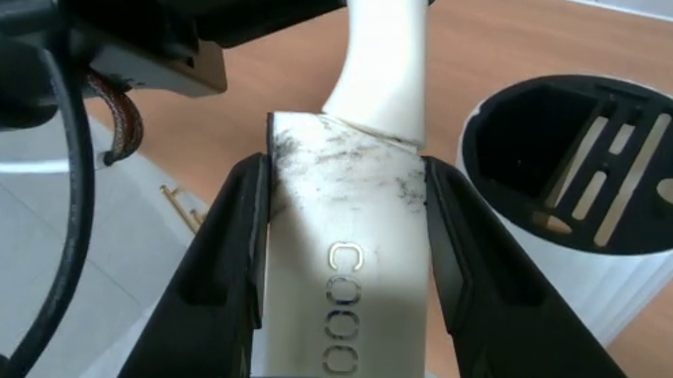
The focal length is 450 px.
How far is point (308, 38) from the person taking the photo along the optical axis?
2.736 ft

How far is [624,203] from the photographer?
0.863 feet

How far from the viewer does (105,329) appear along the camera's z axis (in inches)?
48.36

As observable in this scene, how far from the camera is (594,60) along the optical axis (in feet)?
2.136

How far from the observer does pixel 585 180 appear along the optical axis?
0.907 feet

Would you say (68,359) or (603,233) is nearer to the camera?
(603,233)

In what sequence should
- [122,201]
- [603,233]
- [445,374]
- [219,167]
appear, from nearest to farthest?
[603,233]
[445,374]
[219,167]
[122,201]

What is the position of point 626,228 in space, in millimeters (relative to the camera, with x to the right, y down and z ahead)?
(159, 22, 252)

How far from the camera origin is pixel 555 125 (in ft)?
1.022

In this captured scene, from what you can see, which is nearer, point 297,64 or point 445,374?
point 445,374

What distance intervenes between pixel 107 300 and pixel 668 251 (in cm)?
126.9

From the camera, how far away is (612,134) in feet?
0.952

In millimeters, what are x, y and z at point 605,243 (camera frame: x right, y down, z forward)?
(145, 29, 247)

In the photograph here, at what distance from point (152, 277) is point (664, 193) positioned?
4.096ft

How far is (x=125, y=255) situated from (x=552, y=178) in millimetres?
1127

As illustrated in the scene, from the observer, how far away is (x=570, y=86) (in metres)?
0.313

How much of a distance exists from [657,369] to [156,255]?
1147mm

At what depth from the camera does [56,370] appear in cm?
117.5

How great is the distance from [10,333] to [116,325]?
0.258 metres

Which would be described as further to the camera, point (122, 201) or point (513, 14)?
point (122, 201)

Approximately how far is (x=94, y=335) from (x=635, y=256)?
52.80 inches

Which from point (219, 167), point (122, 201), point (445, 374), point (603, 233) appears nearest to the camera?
point (603, 233)

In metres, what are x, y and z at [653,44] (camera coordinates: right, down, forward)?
(0.437, -0.202, 0.630)
